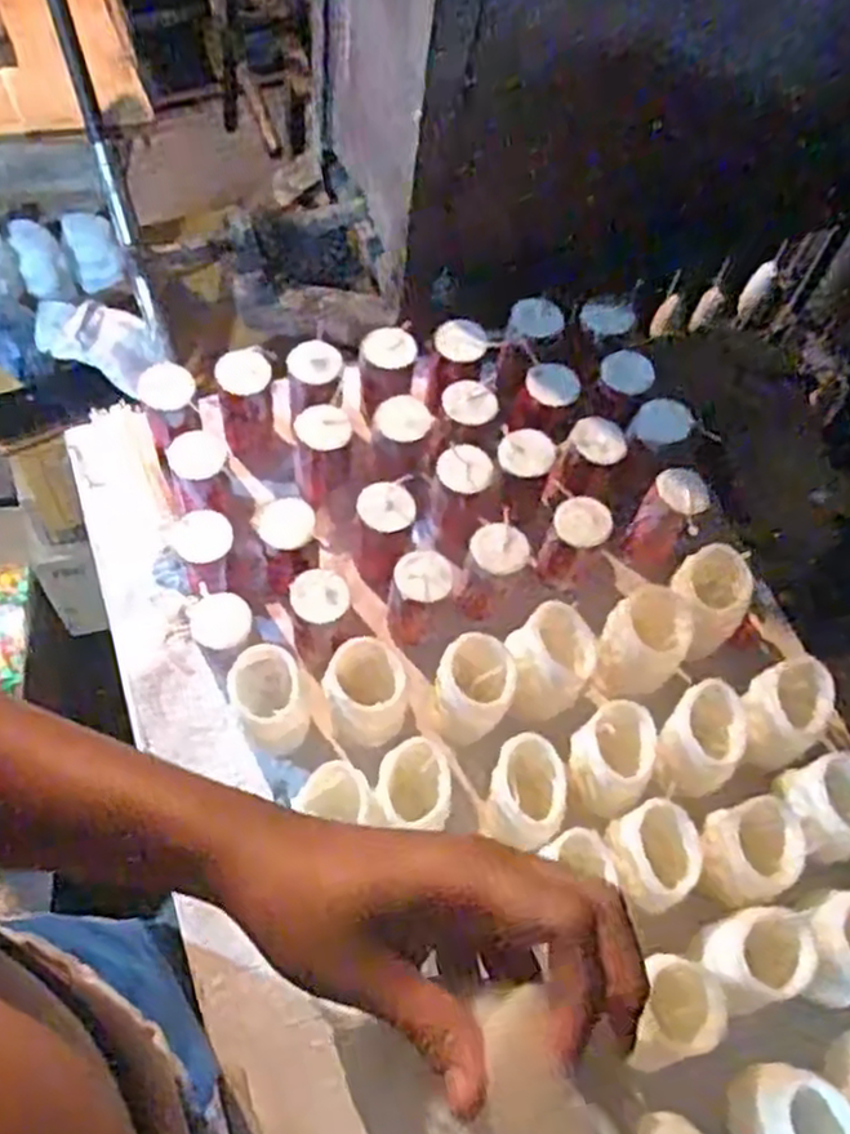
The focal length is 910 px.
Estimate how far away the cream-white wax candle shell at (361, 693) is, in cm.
76.6
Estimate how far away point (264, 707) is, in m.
0.735
